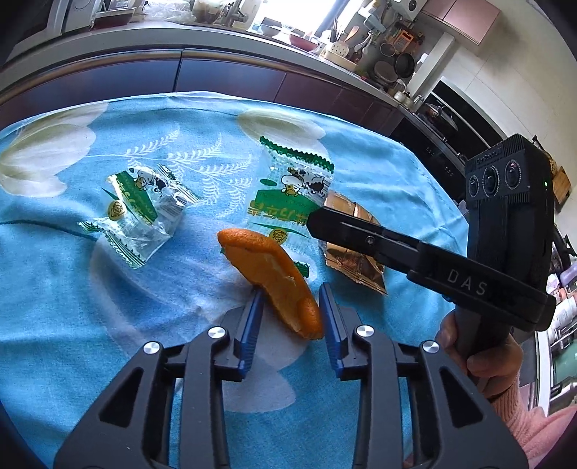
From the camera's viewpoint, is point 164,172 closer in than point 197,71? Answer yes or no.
Yes.
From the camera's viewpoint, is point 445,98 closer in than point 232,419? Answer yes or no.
No.
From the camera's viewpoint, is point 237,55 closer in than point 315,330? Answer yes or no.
No.
